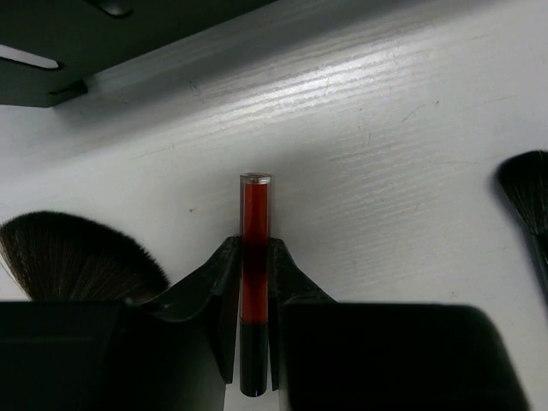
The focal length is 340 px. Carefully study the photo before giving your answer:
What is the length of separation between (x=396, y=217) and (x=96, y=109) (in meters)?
0.136

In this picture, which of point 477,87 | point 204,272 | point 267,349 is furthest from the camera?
point 267,349

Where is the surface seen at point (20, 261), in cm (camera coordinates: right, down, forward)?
(-11.4, 2.4, 15.3)

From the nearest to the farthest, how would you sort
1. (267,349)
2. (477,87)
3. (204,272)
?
(204,272)
(477,87)
(267,349)

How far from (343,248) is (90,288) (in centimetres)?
11.6

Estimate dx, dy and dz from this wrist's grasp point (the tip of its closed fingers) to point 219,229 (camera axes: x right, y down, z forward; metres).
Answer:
(-0.016, -0.007, 0.001)

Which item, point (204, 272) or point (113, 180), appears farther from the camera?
point (113, 180)

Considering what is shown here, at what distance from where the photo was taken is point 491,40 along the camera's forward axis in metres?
0.127

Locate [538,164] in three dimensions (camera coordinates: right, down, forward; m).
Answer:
(0.106, -0.017, 0.130)

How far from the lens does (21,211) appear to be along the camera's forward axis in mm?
153

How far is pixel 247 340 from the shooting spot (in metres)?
0.148

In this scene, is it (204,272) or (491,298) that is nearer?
(204,272)

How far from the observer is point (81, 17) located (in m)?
0.079

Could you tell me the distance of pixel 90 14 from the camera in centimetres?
7.9

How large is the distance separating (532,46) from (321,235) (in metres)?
0.108

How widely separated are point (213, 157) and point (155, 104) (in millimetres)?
33

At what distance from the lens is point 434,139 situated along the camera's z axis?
0.447 ft

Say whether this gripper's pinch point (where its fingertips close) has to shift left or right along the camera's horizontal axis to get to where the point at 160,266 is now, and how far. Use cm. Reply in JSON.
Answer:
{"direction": "left", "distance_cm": 4.4}

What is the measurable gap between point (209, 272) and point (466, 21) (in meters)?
0.132

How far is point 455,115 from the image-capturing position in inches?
5.27

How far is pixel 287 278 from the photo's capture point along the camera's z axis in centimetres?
9.6

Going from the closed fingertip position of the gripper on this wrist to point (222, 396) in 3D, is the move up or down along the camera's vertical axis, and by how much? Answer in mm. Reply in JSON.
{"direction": "down", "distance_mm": 33}

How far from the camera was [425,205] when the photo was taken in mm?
143

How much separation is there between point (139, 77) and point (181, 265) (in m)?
0.083

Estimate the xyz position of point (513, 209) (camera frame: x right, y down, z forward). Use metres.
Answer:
(0.104, 0.000, 0.141)

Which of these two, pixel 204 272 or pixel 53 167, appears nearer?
pixel 204 272

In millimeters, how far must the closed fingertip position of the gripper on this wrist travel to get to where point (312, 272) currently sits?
28
